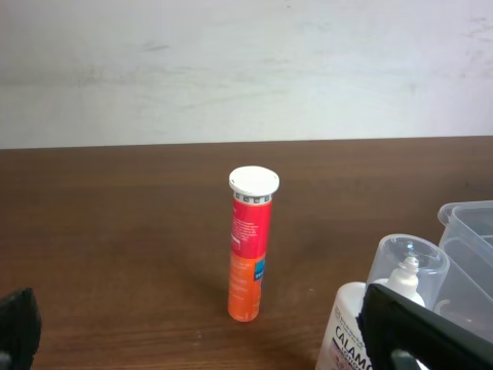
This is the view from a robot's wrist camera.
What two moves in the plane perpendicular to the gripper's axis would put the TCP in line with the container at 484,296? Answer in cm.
20.4 right and 10.5 down
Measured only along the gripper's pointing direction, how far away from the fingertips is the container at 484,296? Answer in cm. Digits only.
10.9
